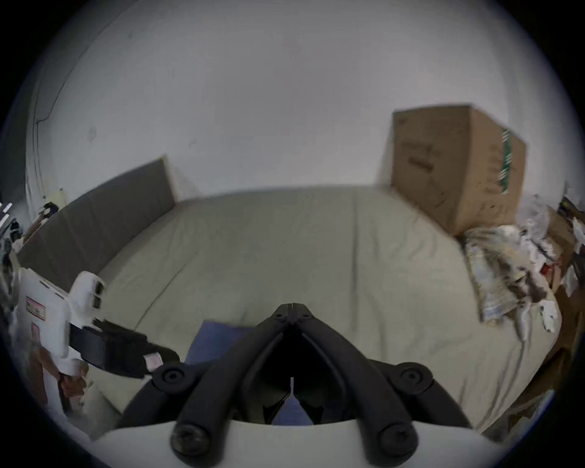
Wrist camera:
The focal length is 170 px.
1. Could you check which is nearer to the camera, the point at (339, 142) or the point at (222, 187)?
The point at (339, 142)
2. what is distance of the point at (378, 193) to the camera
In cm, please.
83.8 centimetres
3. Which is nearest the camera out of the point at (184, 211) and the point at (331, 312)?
The point at (331, 312)
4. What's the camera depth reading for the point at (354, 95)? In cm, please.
71.3 centimetres
